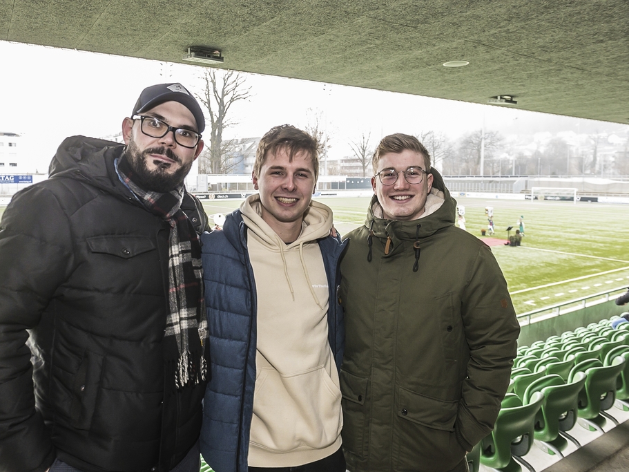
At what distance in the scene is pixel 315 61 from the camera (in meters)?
4.09

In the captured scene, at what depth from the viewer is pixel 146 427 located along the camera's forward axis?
3.99 feet

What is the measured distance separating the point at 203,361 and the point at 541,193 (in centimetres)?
3339

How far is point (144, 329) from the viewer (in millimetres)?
1198

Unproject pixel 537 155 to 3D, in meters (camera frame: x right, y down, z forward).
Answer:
(13.56, -4.92, 26.99)

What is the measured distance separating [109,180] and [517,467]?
247cm

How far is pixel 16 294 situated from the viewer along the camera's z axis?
102 centimetres

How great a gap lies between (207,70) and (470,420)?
3.90m

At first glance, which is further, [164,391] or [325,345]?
[325,345]

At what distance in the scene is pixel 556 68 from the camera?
4634 mm

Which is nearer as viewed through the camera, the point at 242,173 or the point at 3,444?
the point at 3,444

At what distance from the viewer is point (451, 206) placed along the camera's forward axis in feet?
5.28

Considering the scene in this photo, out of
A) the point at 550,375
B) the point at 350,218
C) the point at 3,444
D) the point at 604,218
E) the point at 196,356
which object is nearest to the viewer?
the point at 3,444

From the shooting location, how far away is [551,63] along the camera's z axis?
4407mm

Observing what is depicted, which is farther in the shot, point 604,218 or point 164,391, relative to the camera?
point 604,218

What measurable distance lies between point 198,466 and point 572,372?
8.35 feet

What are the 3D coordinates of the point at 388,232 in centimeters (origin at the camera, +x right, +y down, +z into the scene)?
(27, -1, 159)

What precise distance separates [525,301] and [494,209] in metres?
16.3

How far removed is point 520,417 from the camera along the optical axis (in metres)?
2.20

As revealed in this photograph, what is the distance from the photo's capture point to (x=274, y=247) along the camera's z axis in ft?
4.84

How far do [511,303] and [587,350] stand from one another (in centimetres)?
321

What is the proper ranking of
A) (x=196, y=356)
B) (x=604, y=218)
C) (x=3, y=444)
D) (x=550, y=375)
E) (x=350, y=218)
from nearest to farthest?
1. (x=3, y=444)
2. (x=196, y=356)
3. (x=550, y=375)
4. (x=350, y=218)
5. (x=604, y=218)

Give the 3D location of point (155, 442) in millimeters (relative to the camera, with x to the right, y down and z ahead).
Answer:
(-454, 590, 1242)
